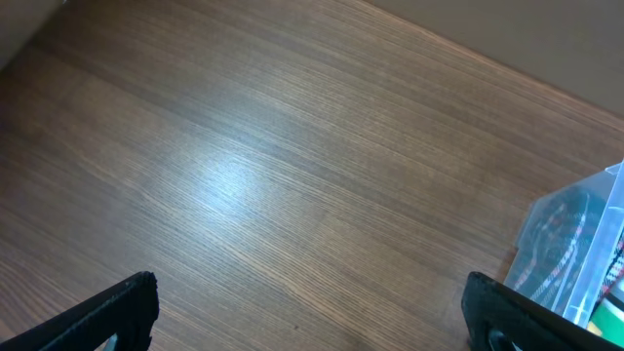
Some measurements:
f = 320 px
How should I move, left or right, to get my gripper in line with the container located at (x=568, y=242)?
right
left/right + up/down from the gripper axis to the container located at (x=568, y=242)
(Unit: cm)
21.5 to the right, 9.3 down
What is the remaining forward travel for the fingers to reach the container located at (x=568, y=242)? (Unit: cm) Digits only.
14.1
